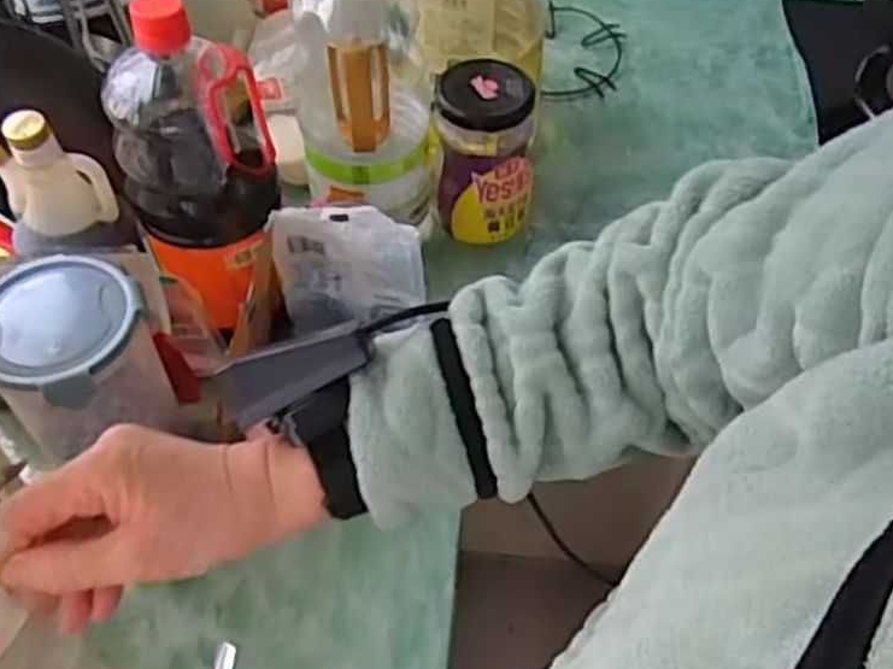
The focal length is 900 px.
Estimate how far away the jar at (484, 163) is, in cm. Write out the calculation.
Endpoints: (484, 58), (484, 245)
Actual size ≈ 16.7 cm
Size in the image = 245 − 58 = 187 px
Distance = focal length × actual size / size in the image = 900 × 16.7 / 187 = 80.4 cm
